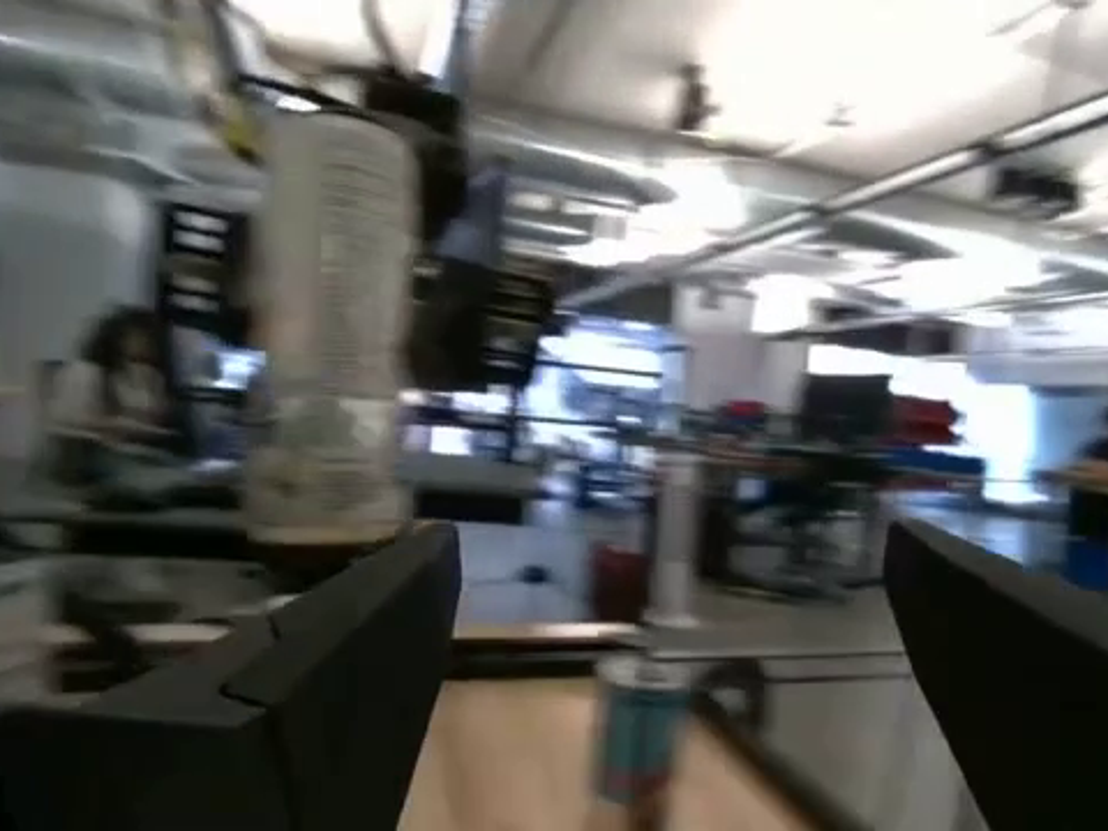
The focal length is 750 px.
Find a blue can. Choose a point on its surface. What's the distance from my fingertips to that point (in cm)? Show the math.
Where the fingertips would meet: pixel (683, 548), depth ~ 10.9 cm
Blue can: pixel (645, 684), depth ~ 43.5 cm
Ahead = object depth - fingertip depth = 43.5 - 10.9 = 32.6 cm
Right of the fingertips ~ 0.9 cm
Down from the fingertips ~ 13.5 cm
Straight-line distance = sqrt(ahead**2 + right**2 + down**2) = sqrt(32.6**2 + 0.9**2 + 13.5**2) = 35.3 cm
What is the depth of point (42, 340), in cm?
465.0
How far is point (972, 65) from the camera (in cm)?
341.6
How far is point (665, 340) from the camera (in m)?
5.51
